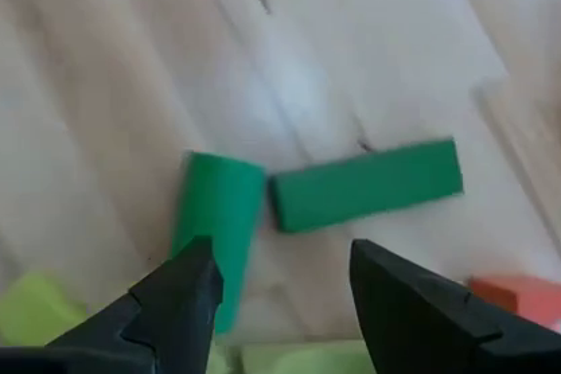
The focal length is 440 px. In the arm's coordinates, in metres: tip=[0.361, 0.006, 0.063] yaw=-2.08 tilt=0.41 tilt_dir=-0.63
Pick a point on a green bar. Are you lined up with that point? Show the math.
Green bar: pixel (334, 193)
Where the gripper would land: (263, 232)
Gap right in the image ≈ 0.027 m
Gap up in the image ≈ 0.016 m
Image right, in the arm's axes = (cos(yaw), sin(yaw)) = (cos(-2.08), sin(-2.08)) = (-0.487, -0.873)
Image up, in the arm's axes = (-sin(yaw), cos(yaw)) = (0.873, -0.487)
Move = gap right × image right + gap up × image up = 0.027 × (-0.487, -0.873) + 0.016 × (0.873, -0.487) = (0.001, -0.031) m
Goal = tip + move = (0.361, 0.006) + (0.001, -0.031) = (0.362, -0.025) m
Length of the move = √(0.001² + (-0.031)²) = 0.031 m
Lined up (within 0.02 m)? 0.031 ≥ 0.02, so no
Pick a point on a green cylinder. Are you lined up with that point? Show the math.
Green cylinder: pixel (223, 184)
Where the gripper would land: (263, 232)
Gap right in the image ≈ -0.016 m
Gap up in the image ≈ 0.019 m
Image right, in the arm's axes = (cos(yaw), sin(yaw)) = (cos(-2.08), sin(-2.08)) = (-0.487, -0.873)
Image up, in the arm's axes = (-sin(yaw), cos(yaw)) = (0.873, -0.487)
Move = gap right × image right + gap up × image up = -0.016 × (-0.487, -0.873) + 0.019 × (0.873, -0.487) = (0.024, 0.005) m
Goal = tip + move = (0.361, 0.006) + (0.024, 0.005) = (0.385, 0.011) m
Length of the move = √(0.024² + 0.005²) = 0.025 m
Lined up (within 0.02 m)? 0.025 ≥ 0.02, so no
